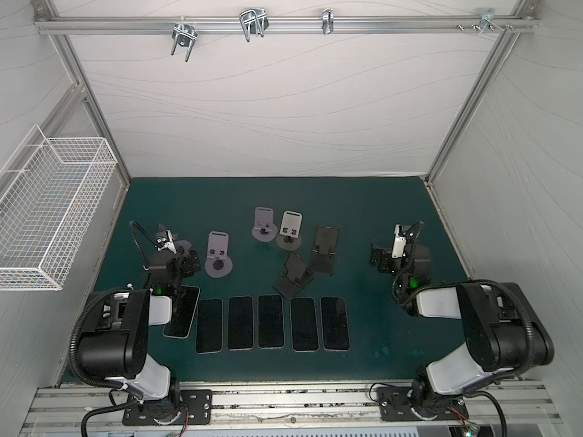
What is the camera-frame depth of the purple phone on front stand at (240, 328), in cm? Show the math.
Edge pixels: (240, 307), (240, 349)
Real span ~ 11.0 cm
Apparent span = 349 - 307 = 42 px
Focal length ~ 320 px
Distance from the camera = focal length * real span / apparent span = 320 * 11.0 / 42 = 83.8 cm
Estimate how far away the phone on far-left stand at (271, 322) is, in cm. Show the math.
Edge pixels: (271, 294), (271, 349)
Real span ~ 14.8 cm
Apparent span = 349 - 294 = 55 px
Distance from the camera = focal length * real span / apparent span = 320 * 14.8 / 55 = 86.1 cm
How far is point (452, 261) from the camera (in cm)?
102.7
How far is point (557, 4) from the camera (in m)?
0.768
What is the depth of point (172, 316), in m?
0.697
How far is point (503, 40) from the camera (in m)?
0.867
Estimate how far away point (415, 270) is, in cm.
74.1
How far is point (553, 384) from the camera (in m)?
0.757
